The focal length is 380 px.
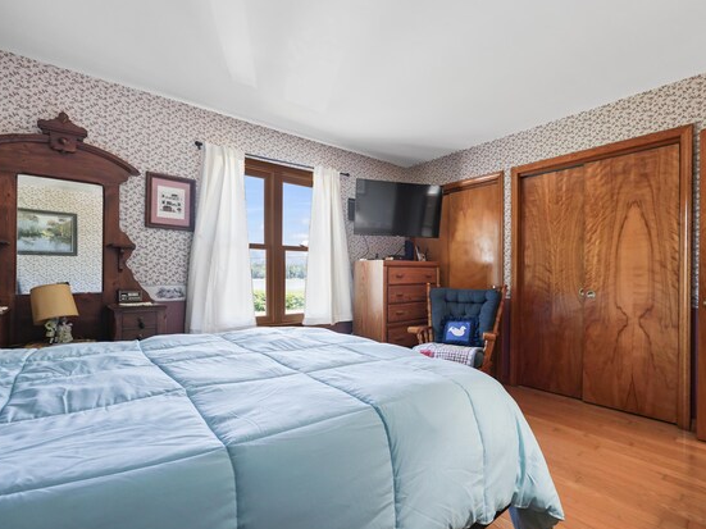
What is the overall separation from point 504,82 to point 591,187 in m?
1.22

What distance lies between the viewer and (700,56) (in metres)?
2.29

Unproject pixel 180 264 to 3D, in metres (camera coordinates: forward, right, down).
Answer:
(3.16, -1.39, 0.00)

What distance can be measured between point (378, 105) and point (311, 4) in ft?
3.97

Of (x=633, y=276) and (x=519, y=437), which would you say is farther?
(x=633, y=276)

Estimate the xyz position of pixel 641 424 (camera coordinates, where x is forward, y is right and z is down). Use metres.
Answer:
(2.66, 2.09, 1.16)

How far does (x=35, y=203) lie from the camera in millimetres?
2587

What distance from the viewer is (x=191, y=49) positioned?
2.35 m

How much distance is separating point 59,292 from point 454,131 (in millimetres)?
3293

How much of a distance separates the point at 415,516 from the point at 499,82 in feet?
8.85

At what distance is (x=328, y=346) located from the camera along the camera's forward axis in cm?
177

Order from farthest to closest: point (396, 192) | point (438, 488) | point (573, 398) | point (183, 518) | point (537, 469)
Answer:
point (396, 192), point (573, 398), point (537, 469), point (438, 488), point (183, 518)

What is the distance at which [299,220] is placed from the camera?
3.90 meters

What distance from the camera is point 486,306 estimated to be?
329 centimetres

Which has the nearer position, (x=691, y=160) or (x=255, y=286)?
(x=691, y=160)

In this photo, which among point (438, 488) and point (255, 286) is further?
point (255, 286)

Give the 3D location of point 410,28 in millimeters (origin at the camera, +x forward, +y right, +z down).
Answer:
(2098, 319, -1293)

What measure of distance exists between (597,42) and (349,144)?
91.9 inches

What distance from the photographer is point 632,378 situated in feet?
9.34

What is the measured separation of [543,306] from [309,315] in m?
2.21

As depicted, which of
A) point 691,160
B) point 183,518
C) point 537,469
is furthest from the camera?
point 691,160

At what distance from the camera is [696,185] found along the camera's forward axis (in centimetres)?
253

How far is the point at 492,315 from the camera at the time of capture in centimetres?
325
